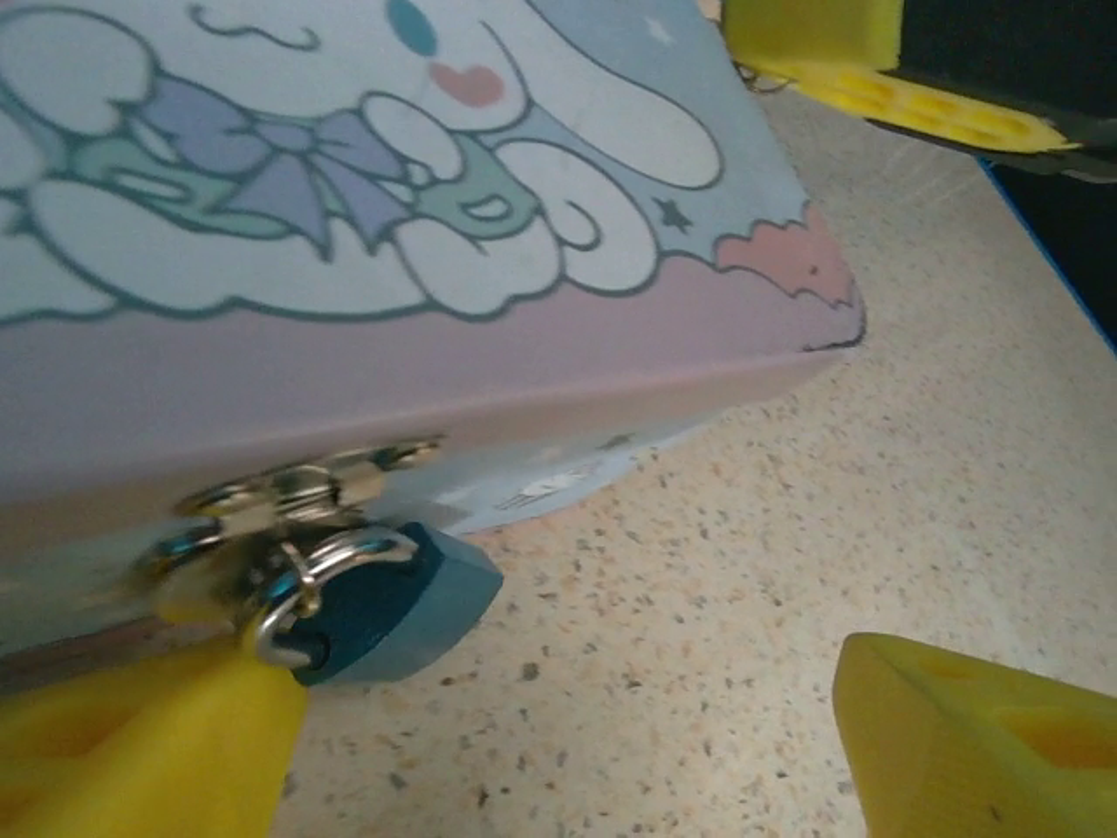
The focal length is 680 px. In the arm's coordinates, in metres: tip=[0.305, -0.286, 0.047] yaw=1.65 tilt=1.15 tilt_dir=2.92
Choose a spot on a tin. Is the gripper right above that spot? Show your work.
Tin: at (524, 367)
Going straight down, the gripper lands at: (455, 708)
Gap right in the image ≈ -0.031 m, ignoring height (the point only appears right of the landing spot because of the viewpoint)
Gap up in the image ≈ 0.013 m
Image right, in the arm's axes = (cos(yaw), sin(yaw)) = (cos(1.65), sin(1.65)) = (-0.079, 0.997)
Image up, in the arm's axes = (-sin(yaw), cos(yaw)) = (-0.997, -0.079)
Move = gap right × image right + gap up × image up = -0.031 × (-0.079, 0.997) + 0.013 × (-0.997, -0.079) = (-0.011, -0.032) m
Target = tip + move = (0.305, -0.286) + (-0.011, -0.032) = (0.294, -0.318) m
Distance to move = √((-0.011)² + (-0.032)²) = 0.034 m
Lined up (within 0.02 m)? 0.034 ≥ 0.02, so no
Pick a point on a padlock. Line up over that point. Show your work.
Padlock: at (393, 603)
Going straight down, the gripper lands at: (455, 708)
Gap right in the image ≈ -0.027 m
Gap up in the image ≈ 0.004 m
Image right, in the arm's axes = (cos(yaw), sin(yaw)) = (cos(1.65), sin(1.65)) = (-0.079, 0.997)
Image up, in the arm's axes = (-sin(yaw), cos(yaw)) = (-0.997, -0.079)
Move = gap right × image right + gap up × image up = -0.027 × (-0.079, 0.997) + 0.004 × (-0.997, -0.079) = (-0.002, -0.027) m
Target = tip + move = (0.305, -0.286) + (-0.002, -0.027) = (0.303, -0.313) m
Distance to move = √((-0.002)² + (-0.027)²) = 0.027 m
Already lined up (within 0.02 m)? 0.027 ≥ 0.02, so no
